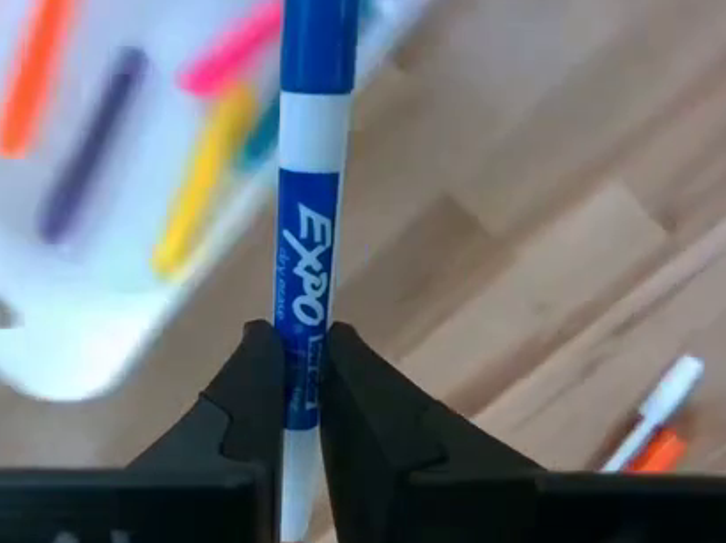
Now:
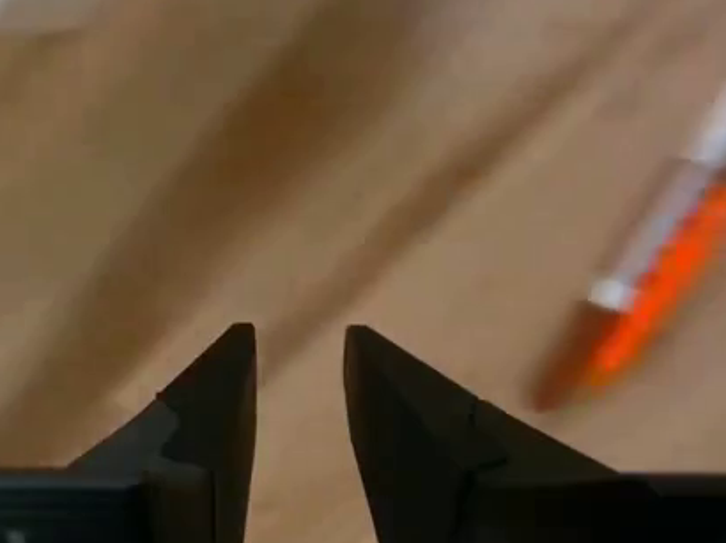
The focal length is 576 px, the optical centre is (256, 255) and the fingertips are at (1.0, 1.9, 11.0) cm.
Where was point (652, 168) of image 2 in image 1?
[619, 417]
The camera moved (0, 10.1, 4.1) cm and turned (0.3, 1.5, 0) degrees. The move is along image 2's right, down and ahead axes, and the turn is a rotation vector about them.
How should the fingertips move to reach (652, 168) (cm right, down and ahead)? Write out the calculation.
Same point in image 1: (619, 417)
Lens distortion: small
Corrected for the turn = (619, 417) rotated by (-0.3, -1.5, 0) degrees = (599, 418)
Shift in y = 418 - 168 = 250 px
Pixels from centre = 418 - 255 = 163 px
Depth = (focal length * move down - pixels from centre * move ahead) / shift = (576 * 10.1 - 163 * 4.1) / 250 = (5817.6 - 668.3) / 250 = 5149.3 / 250 = 20.6 cm
Right of the camera: about 14.4 cm
Down from the camera: about -3.2 cm
From the fingertips = (right, down, depth) - fingertips = (14.4, -3.2, 20.6) - (1.0, 1.9, 11.0) = (13.4, -5.1, 9.6) cm
Is that point where the fingertips would close? no
